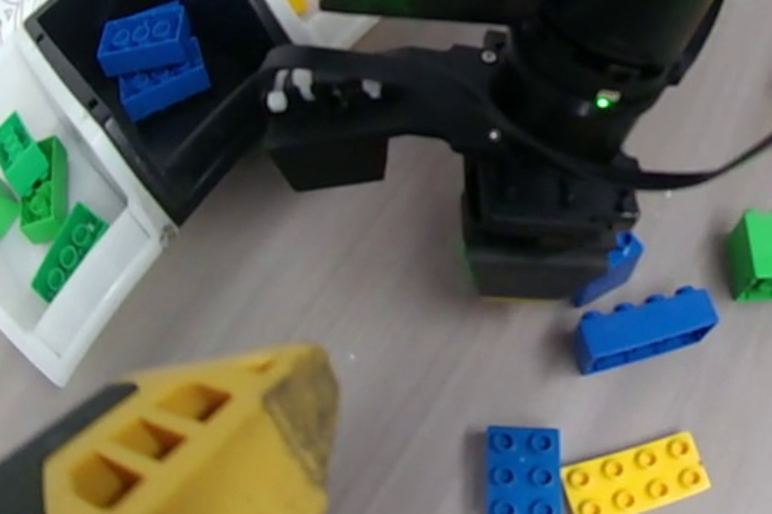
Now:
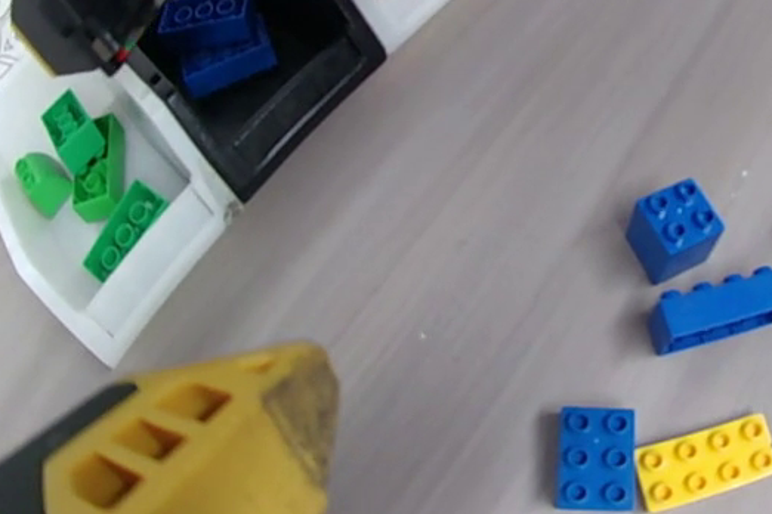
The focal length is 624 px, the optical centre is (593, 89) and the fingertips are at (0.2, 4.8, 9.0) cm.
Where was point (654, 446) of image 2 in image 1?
[580, 465]
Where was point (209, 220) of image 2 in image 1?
[146, 243]
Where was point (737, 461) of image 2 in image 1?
[665, 479]
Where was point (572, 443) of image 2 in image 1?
[497, 462]
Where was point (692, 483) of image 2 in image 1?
[620, 501]
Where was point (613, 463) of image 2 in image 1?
[539, 481]
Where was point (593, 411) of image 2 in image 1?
[518, 430]
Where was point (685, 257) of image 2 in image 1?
[606, 278]
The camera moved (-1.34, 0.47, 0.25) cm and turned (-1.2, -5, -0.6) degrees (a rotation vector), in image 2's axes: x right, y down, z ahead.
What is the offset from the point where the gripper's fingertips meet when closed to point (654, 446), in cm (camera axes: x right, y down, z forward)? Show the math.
Match in image 1: (580, 465)
Lens distortion: too large to triangulate
Depth ≈ 23.6 cm
Right of the camera ≈ 2.7 cm
Down from the camera ≈ 15.6 cm
Offset = (right, down, depth) − fingertips = (2.7, 15.6, 23.6) − (0.2, 4.8, 9.0) = (2.5, 10.8, 14.6) cm
Between the fingers? no
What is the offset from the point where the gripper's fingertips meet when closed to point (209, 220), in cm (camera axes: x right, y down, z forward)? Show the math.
Match in image 1: (146, 243)
Lens distortion: too large to triangulate
Depth ≈ 25.3 cm
Right of the camera ≈ -18.9 cm
Down from the camera ≈ 6.5 cm
Offset = (right, down, depth) − fingertips = (-18.9, 6.5, 25.3) − (0.2, 4.8, 9.0) = (-19.1, 1.7, 16.3) cm
Between the fingers? no
